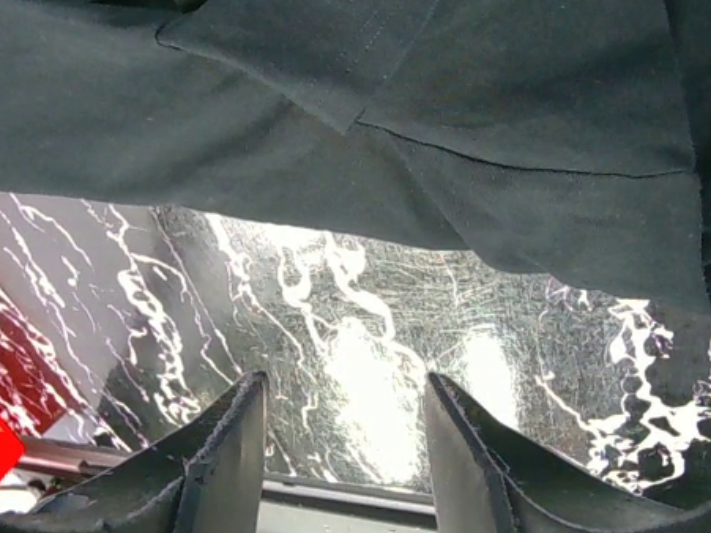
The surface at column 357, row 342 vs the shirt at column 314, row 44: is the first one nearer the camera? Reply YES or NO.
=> NO
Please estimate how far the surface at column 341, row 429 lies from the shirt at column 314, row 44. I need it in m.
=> 0.271 meters
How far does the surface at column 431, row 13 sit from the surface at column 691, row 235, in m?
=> 0.115 meters
